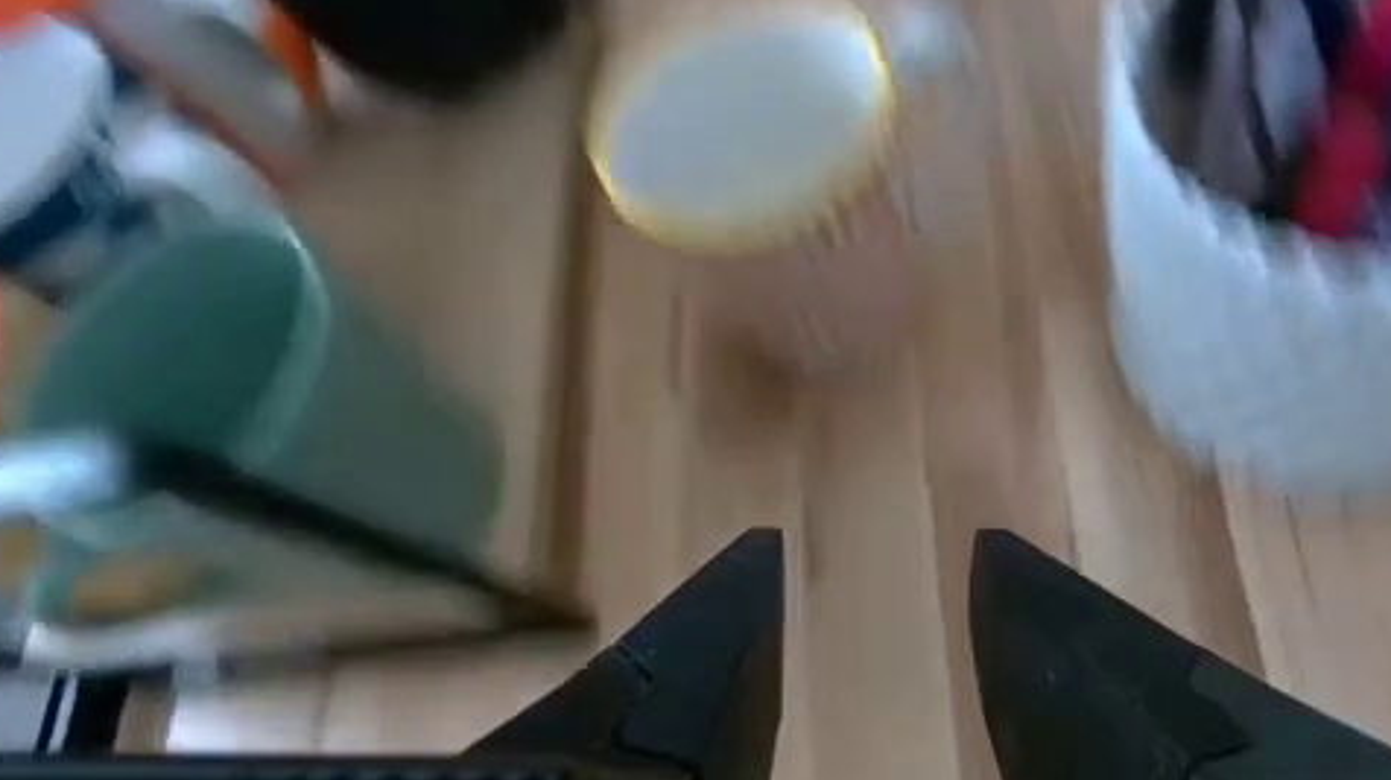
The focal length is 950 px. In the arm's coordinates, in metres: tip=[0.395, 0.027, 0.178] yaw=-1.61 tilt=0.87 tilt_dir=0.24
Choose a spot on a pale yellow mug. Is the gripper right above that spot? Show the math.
Pale yellow mug: pixel (743, 121)
Going straight down, the gripper lands at: (1046, 761)
Gap right in the picture ≈ -0.058 m
Gap up in the picture ≈ 0.165 m
Picture right, in the arm's axes = (cos(yaw), sin(yaw)) = (cos(-1.61), sin(-1.61)) = (-0.039, -0.999)
Picture up, in the arm's axes = (-sin(yaw), cos(yaw)) = (0.999, -0.039)
Move = gap right · picture right + gap up · picture up = -0.058 · (-0.039, -0.999) + 0.165 · (0.999, -0.039) = (0.167, 0.052) m
Target = tip + move = (0.395, 0.027) + (0.167, 0.052) = (0.562, 0.079) m
Length of the move = √(0.167² + 0.052²) = 0.175 m
Lined up (within 0.02 m)? 0.175 ≥ 0.02, so no
